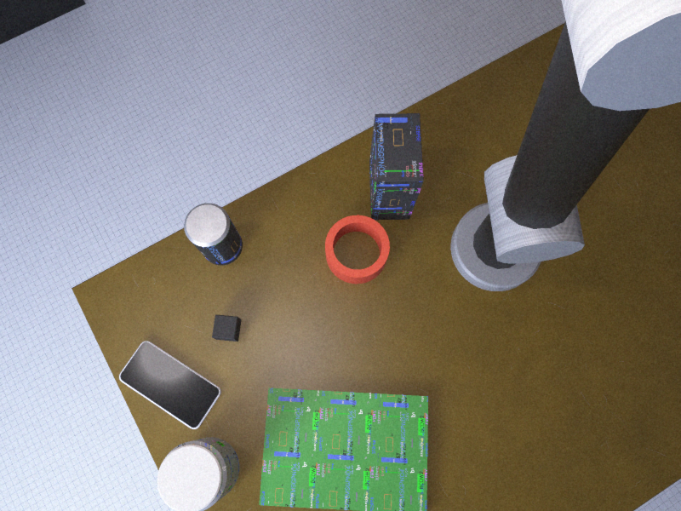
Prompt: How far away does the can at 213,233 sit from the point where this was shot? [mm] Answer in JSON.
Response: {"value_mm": 826}

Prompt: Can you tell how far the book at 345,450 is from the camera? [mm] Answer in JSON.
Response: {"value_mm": 856}

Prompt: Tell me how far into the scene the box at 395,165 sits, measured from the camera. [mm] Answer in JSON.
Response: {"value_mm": 801}

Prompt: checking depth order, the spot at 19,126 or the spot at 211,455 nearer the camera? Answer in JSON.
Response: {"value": "spot at 211,455"}

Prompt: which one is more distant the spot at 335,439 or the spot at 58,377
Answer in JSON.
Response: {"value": "spot at 58,377"}

